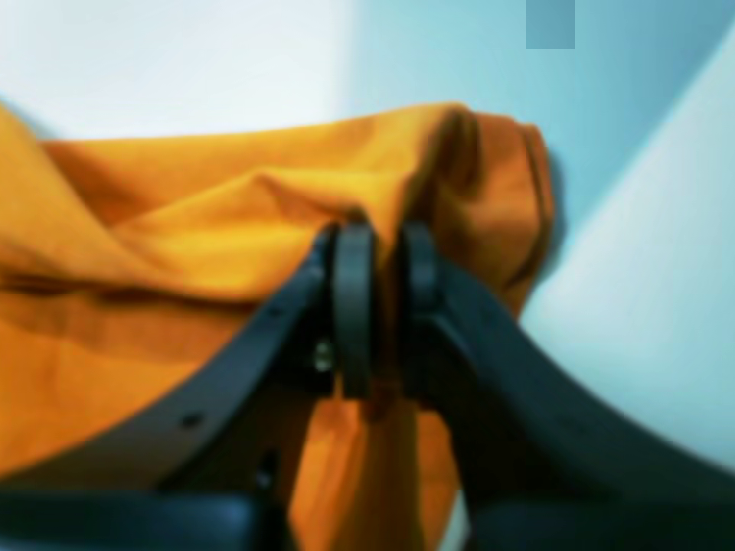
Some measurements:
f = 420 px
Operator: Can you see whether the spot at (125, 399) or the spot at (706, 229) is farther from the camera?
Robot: The spot at (706, 229)
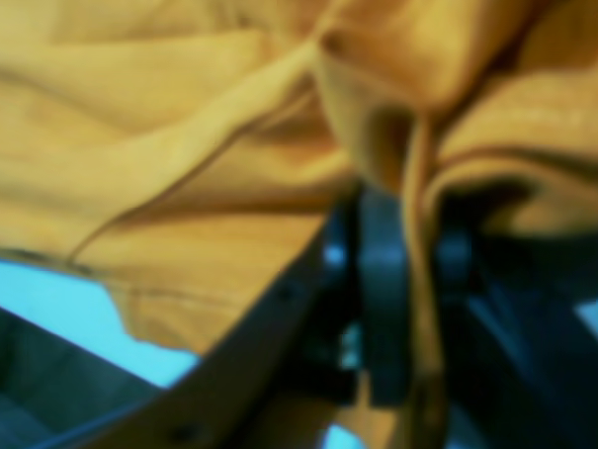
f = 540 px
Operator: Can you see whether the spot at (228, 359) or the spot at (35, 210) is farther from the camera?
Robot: The spot at (35, 210)
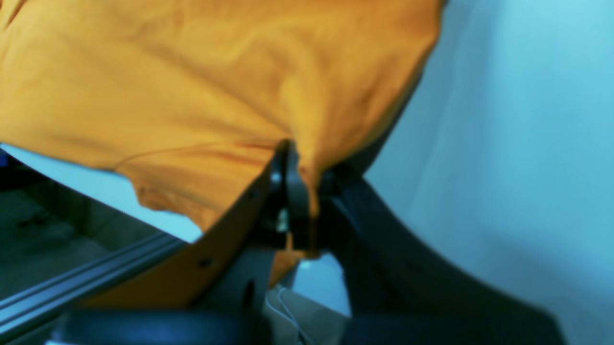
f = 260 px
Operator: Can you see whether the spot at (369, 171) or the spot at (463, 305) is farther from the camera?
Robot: The spot at (369, 171)
